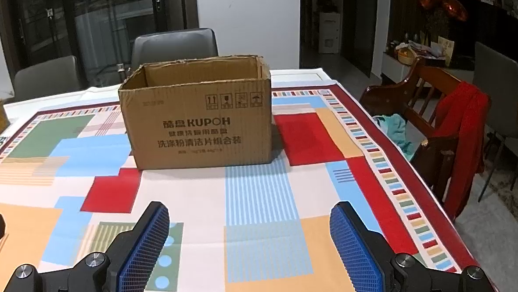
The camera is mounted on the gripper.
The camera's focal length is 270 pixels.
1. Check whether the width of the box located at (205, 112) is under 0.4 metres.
yes
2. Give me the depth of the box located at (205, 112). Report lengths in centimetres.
It's about 39.3 centimetres away.
